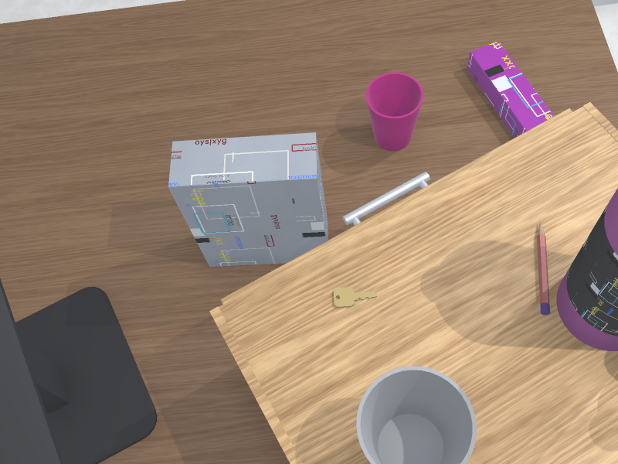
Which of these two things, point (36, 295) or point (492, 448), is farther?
point (36, 295)

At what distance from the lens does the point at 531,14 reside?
1082 mm

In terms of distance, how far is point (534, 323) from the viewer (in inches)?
25.35

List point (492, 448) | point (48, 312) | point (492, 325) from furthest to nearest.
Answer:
point (48, 312) → point (492, 325) → point (492, 448)

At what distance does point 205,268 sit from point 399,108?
353 mm

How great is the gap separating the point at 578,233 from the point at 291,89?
52.2cm

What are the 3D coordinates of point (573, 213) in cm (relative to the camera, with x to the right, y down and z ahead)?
(26.2, -1.8, 69.1)

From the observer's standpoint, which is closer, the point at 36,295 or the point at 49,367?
the point at 49,367

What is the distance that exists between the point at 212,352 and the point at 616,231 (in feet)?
1.758

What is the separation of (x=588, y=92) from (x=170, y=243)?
2.079ft

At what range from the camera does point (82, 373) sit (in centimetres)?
87.0

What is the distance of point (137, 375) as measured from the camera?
863 mm

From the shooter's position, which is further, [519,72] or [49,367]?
[519,72]

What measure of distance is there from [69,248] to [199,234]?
0.760ft

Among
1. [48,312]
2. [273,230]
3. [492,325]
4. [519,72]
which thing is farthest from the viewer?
[519,72]

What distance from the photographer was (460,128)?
3.274 feet

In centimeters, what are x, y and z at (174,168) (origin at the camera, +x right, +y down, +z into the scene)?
(-14.5, -6.9, 75.5)

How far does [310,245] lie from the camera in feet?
2.882

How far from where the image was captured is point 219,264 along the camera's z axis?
0.927 meters

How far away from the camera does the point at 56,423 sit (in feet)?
2.770

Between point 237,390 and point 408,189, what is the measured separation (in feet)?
1.056

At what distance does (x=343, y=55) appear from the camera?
1.077m

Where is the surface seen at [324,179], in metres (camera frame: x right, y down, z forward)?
(0.021, -0.074, 0.980)
